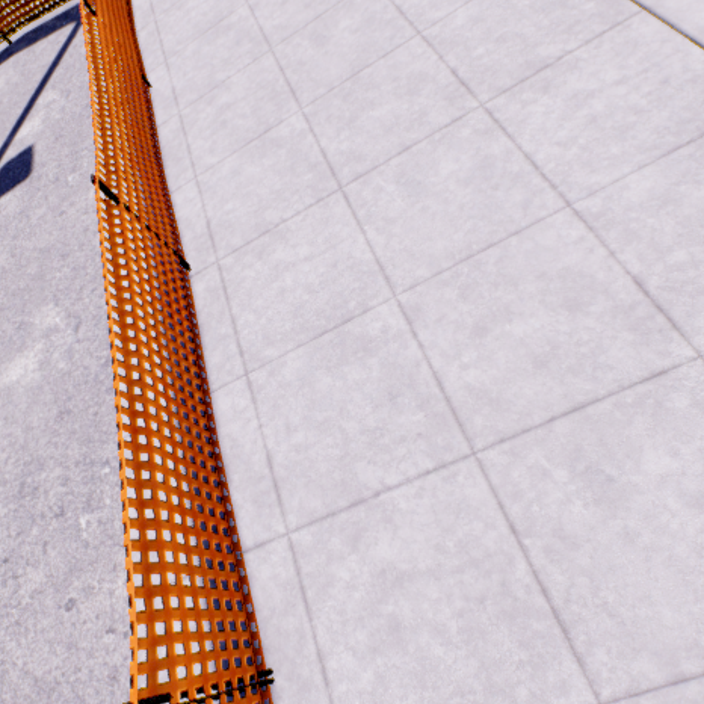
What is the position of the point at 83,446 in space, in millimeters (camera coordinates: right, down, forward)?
(-2397, 848, 4098)

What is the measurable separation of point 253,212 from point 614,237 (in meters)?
2.87

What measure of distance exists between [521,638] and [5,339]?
5.78m

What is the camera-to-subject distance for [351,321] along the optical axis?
3525mm

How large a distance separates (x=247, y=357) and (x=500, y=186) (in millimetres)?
2227

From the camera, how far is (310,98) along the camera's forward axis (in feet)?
15.9

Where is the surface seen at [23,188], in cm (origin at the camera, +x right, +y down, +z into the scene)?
(-465, -230, 662)

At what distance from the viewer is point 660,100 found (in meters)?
3.45

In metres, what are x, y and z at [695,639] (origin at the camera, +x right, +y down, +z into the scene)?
(1.49, 1.26, 2.16)

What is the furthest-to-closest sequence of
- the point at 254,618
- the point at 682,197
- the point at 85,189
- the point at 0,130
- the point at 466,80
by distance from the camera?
the point at 0,130
the point at 85,189
the point at 466,80
the point at 682,197
the point at 254,618

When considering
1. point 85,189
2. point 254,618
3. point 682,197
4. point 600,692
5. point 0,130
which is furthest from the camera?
point 0,130

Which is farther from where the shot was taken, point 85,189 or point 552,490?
point 85,189

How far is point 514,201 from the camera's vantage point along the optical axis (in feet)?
11.5

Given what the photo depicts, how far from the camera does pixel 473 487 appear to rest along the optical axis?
108 inches

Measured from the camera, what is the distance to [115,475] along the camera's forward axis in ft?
12.6

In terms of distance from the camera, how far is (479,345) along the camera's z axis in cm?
311

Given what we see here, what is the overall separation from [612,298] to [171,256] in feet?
10.8

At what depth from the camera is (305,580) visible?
111 inches

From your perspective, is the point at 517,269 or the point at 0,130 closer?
the point at 517,269

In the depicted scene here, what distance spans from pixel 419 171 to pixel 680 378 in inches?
91.8

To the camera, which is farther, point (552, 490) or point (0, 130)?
point (0, 130)

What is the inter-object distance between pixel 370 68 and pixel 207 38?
2754mm

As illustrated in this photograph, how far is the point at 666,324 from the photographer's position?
9.19 feet
